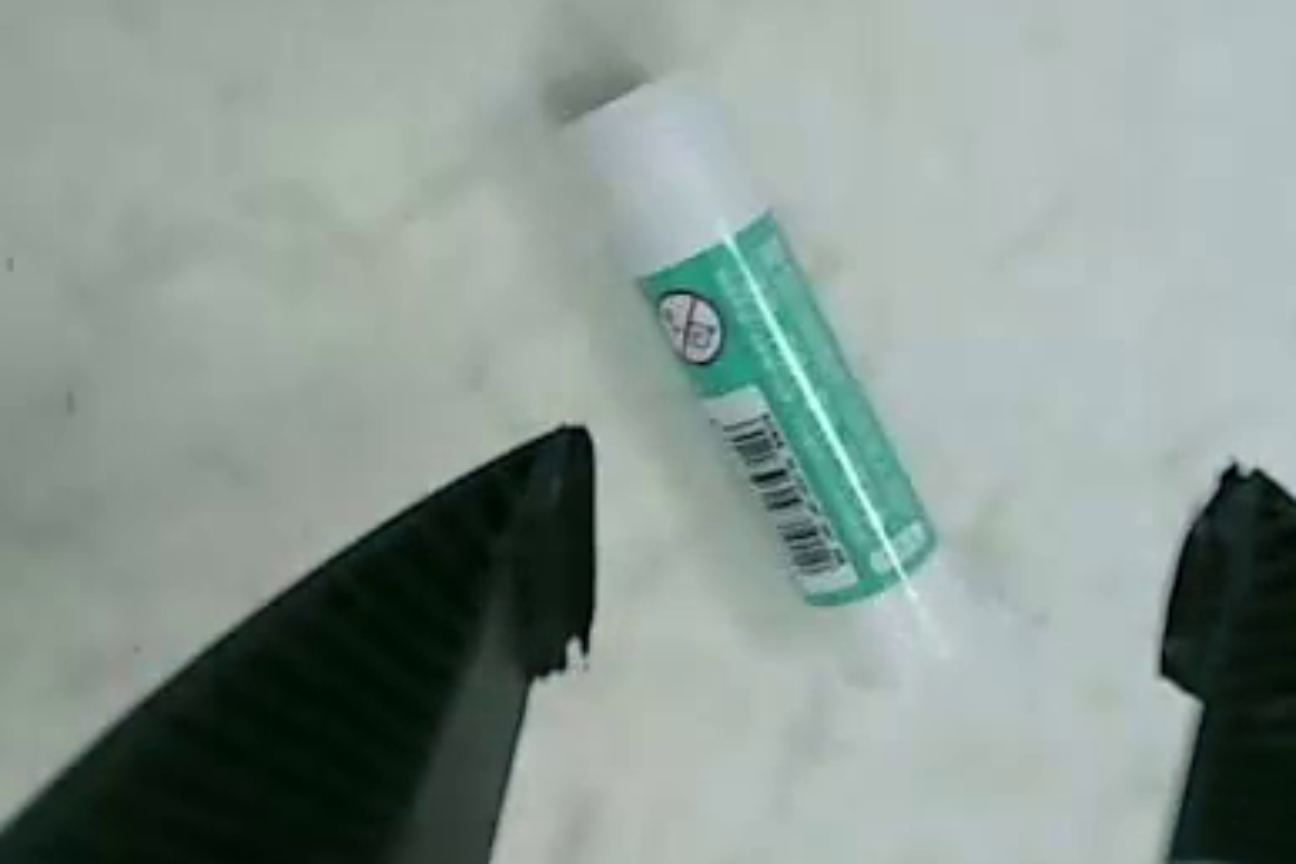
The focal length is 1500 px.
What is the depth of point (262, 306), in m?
0.202
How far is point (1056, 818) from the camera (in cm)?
22.3
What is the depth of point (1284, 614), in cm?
10.6
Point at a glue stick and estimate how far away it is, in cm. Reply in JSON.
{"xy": [714, 262], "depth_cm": 19.5}
